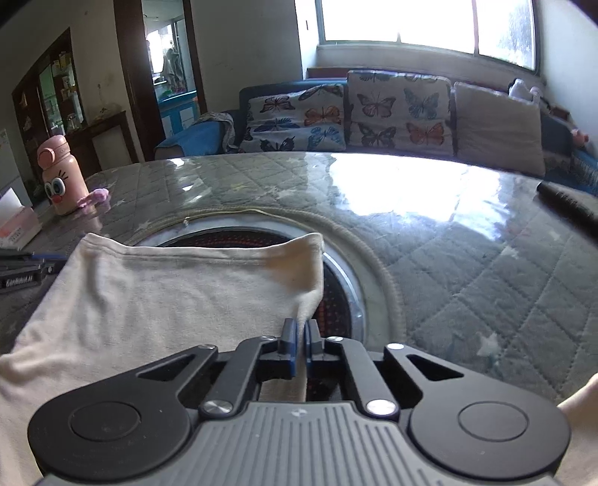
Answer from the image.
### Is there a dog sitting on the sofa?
No, there is no dog on the sofa.

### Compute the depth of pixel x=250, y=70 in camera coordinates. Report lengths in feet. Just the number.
5.3

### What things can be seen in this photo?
There is a black gripper, a cream cloth on a table, a bottle with a cartoon face, a dark blue sofa with cushions, a window and a doorway.

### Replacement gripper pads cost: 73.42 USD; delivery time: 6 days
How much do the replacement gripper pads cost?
The replacement gripper pads cost 73.42 USD.

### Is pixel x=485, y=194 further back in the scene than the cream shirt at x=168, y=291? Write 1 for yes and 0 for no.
1

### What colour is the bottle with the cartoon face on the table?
Pink

